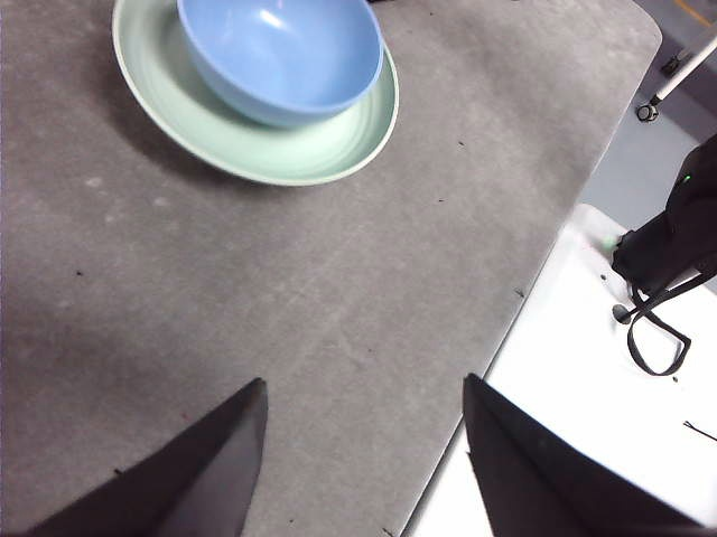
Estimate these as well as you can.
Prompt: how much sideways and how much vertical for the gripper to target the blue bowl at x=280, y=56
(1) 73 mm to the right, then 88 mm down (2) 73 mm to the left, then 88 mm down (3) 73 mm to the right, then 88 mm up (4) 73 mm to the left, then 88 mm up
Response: (4) 73 mm to the left, then 88 mm up

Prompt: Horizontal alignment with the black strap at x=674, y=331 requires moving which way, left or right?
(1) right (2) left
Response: (1) right

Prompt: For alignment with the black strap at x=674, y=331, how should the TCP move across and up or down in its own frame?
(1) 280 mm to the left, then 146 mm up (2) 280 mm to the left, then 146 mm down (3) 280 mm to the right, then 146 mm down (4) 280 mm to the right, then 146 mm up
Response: (3) 280 mm to the right, then 146 mm down

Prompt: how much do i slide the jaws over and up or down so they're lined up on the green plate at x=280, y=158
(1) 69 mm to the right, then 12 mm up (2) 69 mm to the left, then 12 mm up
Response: (2) 69 mm to the left, then 12 mm up

